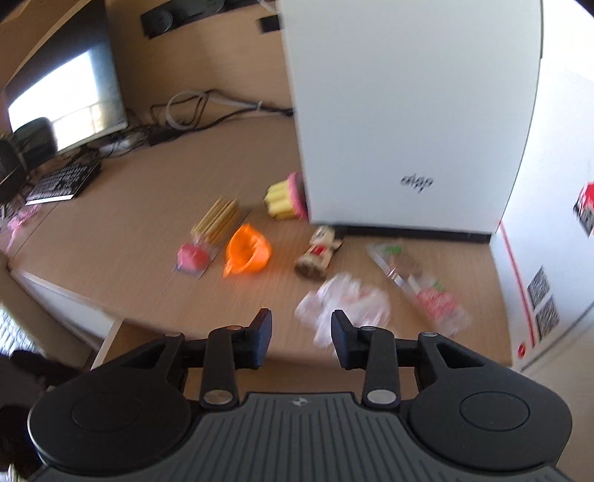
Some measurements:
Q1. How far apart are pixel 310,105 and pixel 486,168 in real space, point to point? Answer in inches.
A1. Somewhere around 6.8 in.

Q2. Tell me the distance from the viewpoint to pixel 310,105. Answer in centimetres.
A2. The camera is 20.1 cm from pixel 310,105.

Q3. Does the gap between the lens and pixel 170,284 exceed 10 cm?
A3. yes

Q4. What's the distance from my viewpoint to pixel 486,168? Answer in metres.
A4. It's 0.211 m away.

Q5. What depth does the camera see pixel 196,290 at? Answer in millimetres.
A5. I'd say 291 mm.

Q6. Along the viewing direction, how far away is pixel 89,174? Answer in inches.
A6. It's roughly 22.0 in from the lens.

